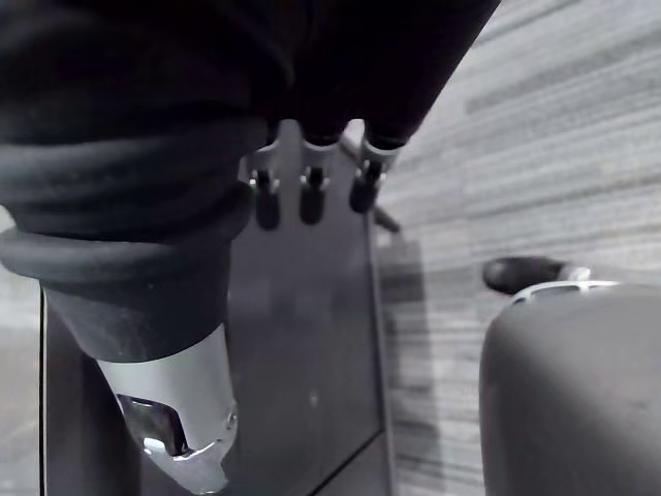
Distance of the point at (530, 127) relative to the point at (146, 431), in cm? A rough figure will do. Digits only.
68
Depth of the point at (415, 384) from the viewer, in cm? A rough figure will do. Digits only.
64
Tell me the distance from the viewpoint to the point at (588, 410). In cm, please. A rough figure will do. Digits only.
13
